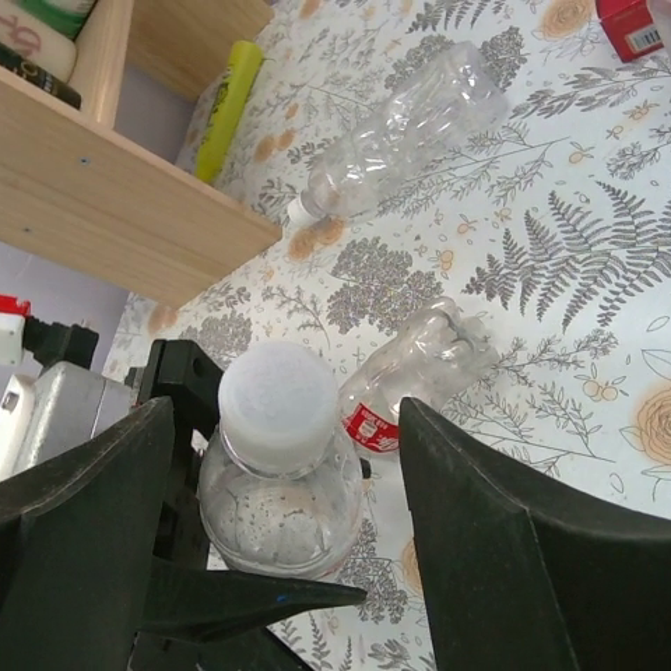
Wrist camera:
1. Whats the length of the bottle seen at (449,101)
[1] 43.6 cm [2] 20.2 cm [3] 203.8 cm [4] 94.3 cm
2
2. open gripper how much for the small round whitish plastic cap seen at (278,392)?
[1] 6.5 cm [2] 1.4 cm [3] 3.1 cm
3
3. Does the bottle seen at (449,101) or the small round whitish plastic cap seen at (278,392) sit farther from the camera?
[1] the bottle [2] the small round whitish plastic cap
1
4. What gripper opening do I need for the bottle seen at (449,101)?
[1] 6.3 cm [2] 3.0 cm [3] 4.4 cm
1
